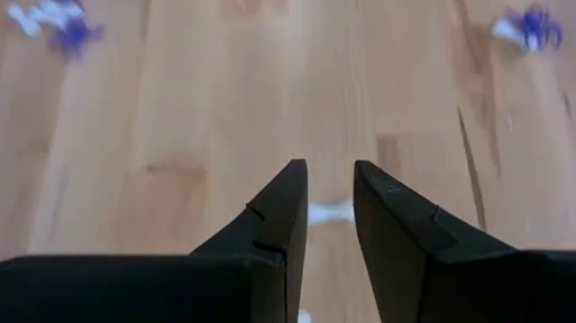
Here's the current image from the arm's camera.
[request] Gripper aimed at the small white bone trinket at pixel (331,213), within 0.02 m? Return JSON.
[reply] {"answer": false}
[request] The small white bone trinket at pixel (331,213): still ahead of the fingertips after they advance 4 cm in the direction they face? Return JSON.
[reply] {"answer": true}
